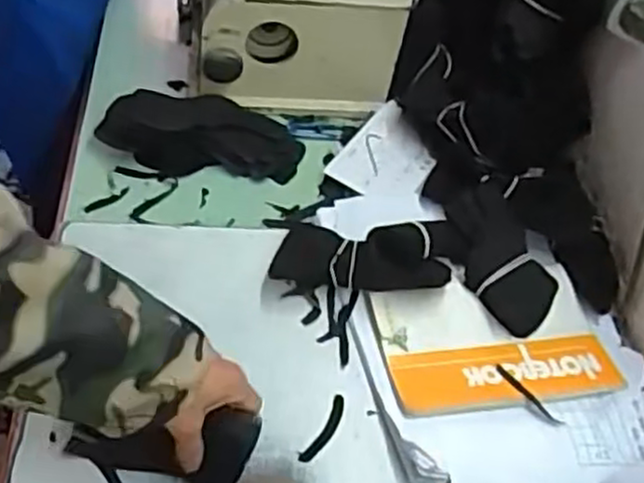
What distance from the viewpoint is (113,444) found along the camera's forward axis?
565 millimetres

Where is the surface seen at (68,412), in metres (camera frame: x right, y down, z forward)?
(-0.176, 0.119, 0.485)

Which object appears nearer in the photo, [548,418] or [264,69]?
[548,418]

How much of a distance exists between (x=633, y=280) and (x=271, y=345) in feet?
1.109

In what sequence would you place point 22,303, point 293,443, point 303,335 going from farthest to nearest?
point 303,335
point 293,443
point 22,303

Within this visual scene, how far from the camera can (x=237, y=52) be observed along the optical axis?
0.816m

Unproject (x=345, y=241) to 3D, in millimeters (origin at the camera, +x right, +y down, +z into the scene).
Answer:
(21, 0, 722)

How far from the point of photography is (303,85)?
863 mm

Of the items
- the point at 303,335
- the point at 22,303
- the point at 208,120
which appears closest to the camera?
the point at 22,303

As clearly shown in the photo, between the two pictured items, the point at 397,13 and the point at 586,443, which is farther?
the point at 397,13

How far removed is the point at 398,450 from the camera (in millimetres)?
601

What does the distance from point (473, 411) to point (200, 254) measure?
29.7 cm

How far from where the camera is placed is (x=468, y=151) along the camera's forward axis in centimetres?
79.5

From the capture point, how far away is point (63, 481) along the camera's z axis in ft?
1.840

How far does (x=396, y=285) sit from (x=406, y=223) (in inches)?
2.40

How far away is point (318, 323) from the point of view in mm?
689

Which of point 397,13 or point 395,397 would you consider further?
point 397,13

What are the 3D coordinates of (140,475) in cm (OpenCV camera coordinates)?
(-14.8, 18.9, 57.2)

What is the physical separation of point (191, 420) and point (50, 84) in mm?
653

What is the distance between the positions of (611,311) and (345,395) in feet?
0.916

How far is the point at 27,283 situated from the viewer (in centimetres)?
42.2

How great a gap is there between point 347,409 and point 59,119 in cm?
63.1

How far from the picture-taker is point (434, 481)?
0.590 metres
